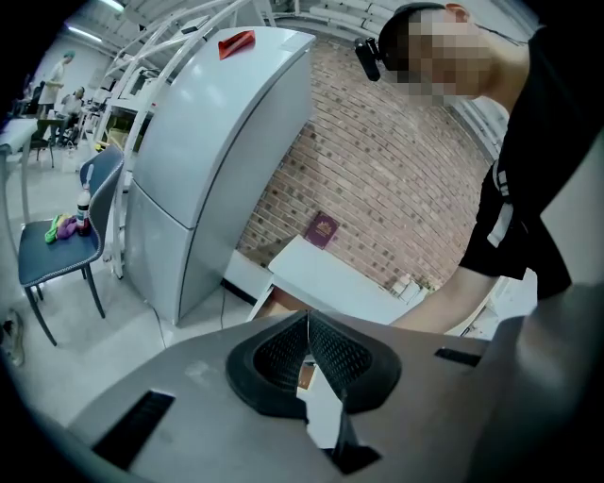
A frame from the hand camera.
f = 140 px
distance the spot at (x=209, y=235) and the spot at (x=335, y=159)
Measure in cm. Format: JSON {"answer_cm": 86.4}
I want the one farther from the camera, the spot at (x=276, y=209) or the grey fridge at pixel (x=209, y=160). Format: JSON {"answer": "spot at (x=276, y=209)"}
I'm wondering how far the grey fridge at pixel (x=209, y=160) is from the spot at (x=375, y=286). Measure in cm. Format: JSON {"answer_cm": 113.0}
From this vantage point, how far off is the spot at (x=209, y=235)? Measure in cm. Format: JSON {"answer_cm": 58.3}
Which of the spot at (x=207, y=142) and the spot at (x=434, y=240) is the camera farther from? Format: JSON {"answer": "spot at (x=434, y=240)"}
